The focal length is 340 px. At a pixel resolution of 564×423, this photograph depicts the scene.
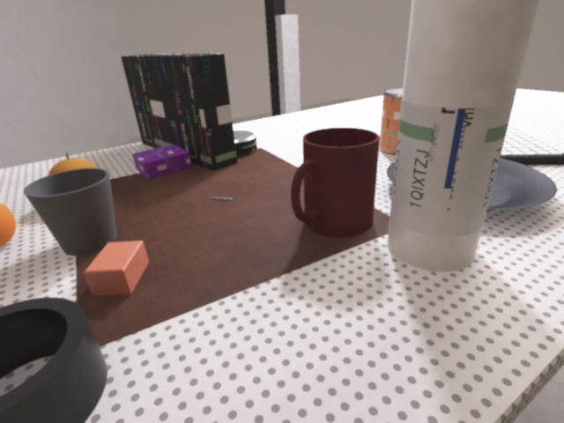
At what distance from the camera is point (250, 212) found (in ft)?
1.51

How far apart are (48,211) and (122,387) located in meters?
0.21

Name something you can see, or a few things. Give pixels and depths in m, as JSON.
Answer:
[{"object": "mug", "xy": [337, 181], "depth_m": 0.361}, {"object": "cup", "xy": [77, 210], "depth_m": 0.359}, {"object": "box", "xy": [183, 105], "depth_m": 0.606}]

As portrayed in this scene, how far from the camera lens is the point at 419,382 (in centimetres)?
22.8

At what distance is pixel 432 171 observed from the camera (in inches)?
11.45

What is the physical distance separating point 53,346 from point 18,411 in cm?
8.8

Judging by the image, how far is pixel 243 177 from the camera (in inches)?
22.81

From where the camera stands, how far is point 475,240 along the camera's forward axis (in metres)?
0.32

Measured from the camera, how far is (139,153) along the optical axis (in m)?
0.63

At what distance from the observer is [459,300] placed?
0.29 metres

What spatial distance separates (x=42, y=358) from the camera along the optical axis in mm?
264

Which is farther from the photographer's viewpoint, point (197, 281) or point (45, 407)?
point (197, 281)

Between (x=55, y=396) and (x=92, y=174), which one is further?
(x=92, y=174)

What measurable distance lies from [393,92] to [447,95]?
0.38 m

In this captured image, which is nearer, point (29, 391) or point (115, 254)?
point (29, 391)

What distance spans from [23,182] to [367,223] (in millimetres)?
615

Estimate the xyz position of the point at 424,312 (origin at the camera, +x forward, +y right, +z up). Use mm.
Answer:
(284, 119, -85)

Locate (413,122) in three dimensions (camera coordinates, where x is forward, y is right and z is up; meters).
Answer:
(0.289, 0.112, 0.075)
